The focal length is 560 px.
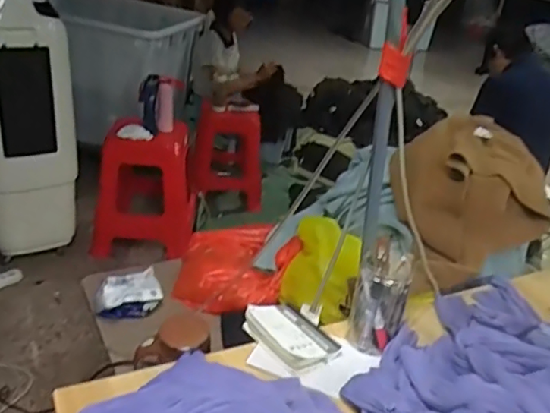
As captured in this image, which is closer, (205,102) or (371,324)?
(371,324)

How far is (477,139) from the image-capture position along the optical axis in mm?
1240

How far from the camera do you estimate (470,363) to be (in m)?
0.778

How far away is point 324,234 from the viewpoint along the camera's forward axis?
1.100 m

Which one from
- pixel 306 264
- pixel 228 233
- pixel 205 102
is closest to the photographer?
pixel 306 264

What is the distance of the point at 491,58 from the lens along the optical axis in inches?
92.79

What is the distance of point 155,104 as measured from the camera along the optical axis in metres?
2.092

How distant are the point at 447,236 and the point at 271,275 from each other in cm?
37.7

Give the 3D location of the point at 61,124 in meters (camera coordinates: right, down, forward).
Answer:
(-0.722, -0.278, 1.880)

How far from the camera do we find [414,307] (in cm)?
100.5

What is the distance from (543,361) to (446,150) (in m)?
0.507

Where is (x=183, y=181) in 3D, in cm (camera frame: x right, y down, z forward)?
(-36.7, -9.9, 224.9)

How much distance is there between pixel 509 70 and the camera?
2.275 metres

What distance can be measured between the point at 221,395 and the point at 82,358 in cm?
123.2

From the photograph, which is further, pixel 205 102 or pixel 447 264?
pixel 205 102

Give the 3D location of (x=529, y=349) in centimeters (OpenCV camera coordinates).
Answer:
(35.8, 20.2, 79.4)

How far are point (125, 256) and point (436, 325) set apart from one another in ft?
4.840

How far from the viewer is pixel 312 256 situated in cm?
114.7

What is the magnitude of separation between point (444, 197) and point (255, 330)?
0.493m

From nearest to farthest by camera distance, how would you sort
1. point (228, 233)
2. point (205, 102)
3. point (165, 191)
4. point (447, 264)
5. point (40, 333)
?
point (447, 264), point (228, 233), point (40, 333), point (165, 191), point (205, 102)

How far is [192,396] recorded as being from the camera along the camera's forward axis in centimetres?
70.1

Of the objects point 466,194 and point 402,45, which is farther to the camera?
point 466,194

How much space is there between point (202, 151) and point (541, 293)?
1609mm
